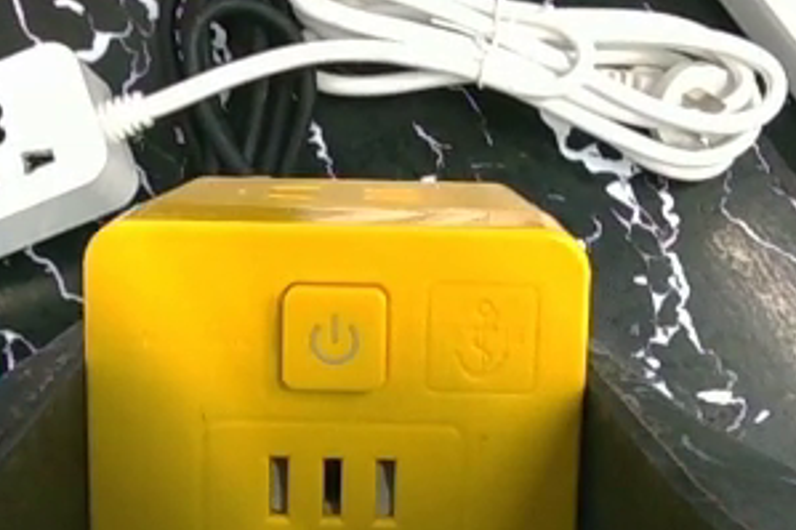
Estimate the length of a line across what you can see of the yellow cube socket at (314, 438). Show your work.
Real size ≈ 5.7 cm
Endpoints: (90, 434), (575, 444)
Apparent size = √((575 - 90)² + (444 - 434)²) = 485 px
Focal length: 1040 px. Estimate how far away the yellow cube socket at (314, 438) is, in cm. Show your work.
Distance = focal length · real size / apparent size = 1040 · 5.7 / 485 = 12.2 cm
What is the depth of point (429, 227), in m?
0.120
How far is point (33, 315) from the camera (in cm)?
35.3
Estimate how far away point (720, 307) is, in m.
0.370
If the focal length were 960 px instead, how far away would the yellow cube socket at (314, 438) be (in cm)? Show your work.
Distance = focal length · real size / apparent size = 960 · 5.7 / 485 = 11.3 cm
